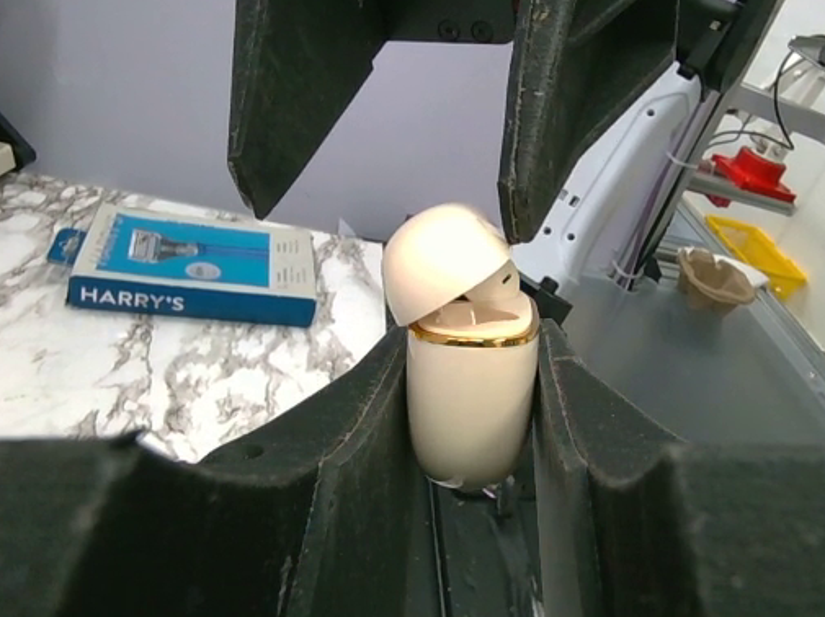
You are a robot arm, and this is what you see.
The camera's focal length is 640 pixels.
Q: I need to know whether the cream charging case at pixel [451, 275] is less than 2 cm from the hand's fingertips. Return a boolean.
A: false
